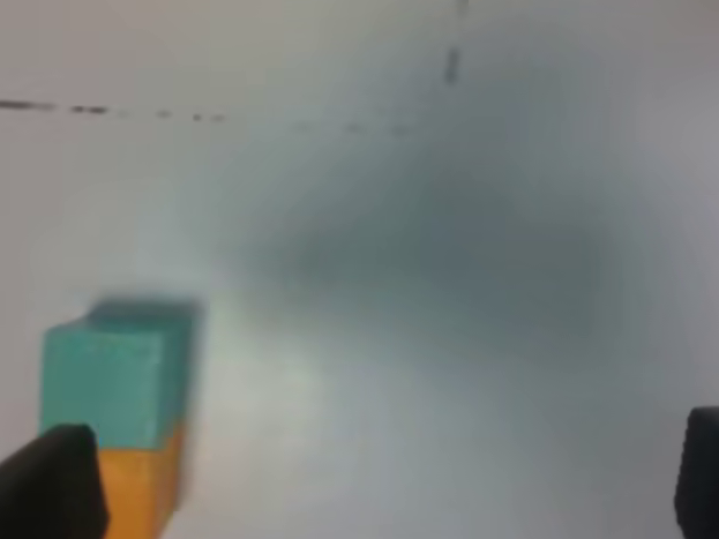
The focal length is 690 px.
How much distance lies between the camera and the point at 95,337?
9.68 inches

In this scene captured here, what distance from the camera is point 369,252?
286mm

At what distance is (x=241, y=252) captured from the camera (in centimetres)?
28.6

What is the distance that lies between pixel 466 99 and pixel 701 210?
0.103m

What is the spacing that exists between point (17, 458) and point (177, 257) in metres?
0.189

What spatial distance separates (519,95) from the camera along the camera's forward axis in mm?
279

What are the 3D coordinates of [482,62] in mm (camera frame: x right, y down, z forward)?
(49, -82, 277)

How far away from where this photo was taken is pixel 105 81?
0.918 feet

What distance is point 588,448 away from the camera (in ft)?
0.961

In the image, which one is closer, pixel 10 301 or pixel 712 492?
pixel 712 492

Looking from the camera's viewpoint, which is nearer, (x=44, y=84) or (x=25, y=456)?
(x=25, y=456)

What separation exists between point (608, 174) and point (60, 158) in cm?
22.0

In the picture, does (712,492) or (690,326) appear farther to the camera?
(690,326)

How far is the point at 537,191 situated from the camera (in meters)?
0.282

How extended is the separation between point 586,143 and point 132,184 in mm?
183

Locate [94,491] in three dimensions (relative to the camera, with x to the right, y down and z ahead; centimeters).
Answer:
(-4.5, 3.7, 11.7)

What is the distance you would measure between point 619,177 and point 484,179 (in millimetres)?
53

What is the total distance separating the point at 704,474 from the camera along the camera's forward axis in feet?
0.361

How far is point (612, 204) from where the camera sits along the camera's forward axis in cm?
28.2

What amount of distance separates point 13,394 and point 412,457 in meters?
0.169

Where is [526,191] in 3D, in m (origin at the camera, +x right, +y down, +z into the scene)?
(0.068, -0.032, 0.282)
